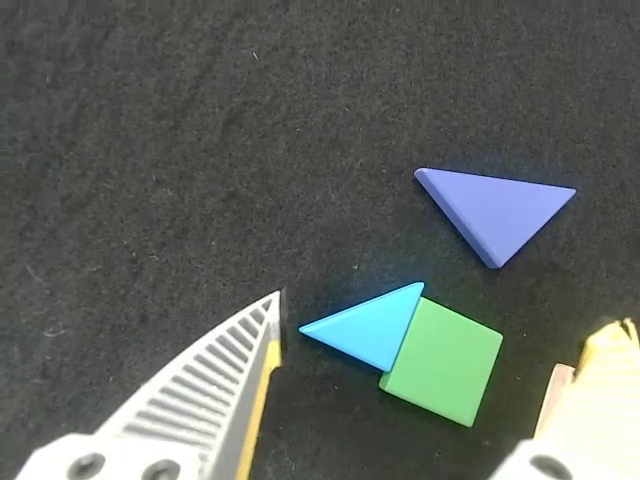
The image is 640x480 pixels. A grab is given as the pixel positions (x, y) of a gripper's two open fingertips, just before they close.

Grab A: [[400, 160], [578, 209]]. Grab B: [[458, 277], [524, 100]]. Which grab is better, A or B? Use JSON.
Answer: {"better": "A", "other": "slips"}

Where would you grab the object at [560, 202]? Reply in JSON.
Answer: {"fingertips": [[487, 294], [494, 156]]}

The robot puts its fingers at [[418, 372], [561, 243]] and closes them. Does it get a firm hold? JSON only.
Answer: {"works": false, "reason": "finger_hits_object"}

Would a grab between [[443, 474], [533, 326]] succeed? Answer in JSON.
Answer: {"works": false, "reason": "slips"}

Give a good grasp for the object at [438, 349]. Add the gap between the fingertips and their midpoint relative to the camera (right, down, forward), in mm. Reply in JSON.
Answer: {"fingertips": [[359, 413], [442, 265]], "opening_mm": 60, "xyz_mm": [33, 37, 162]}

